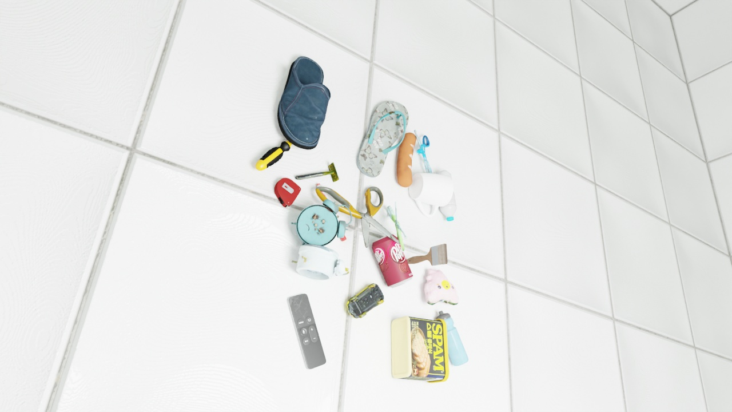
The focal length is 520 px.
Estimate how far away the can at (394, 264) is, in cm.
120.0
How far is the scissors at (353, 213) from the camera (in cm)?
119.4
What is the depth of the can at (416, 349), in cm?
115.5
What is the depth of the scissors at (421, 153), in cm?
140.2
